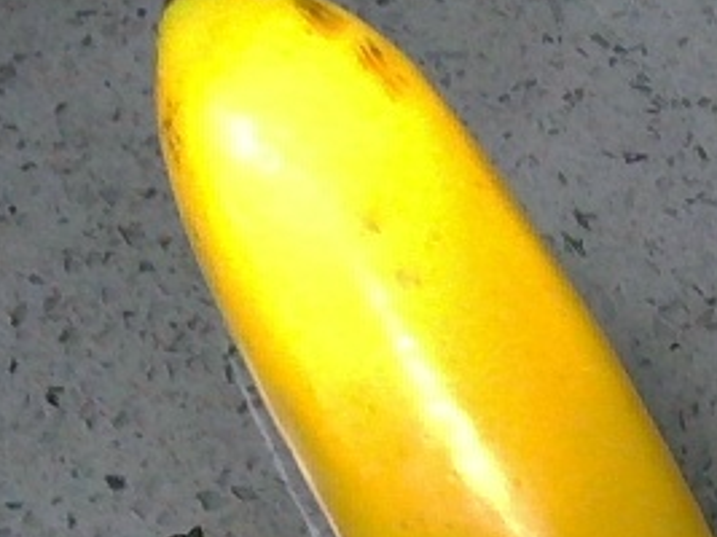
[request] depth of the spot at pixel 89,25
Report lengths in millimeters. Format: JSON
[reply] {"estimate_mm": 161}
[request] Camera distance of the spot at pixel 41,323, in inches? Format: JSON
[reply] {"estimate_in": 6}
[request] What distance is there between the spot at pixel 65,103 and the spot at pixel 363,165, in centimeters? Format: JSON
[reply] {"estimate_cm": 5}
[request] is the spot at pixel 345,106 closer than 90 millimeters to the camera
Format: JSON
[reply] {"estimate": false}
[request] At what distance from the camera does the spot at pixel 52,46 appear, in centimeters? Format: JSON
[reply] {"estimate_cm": 16}
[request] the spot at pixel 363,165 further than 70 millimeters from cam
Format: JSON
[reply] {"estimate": true}
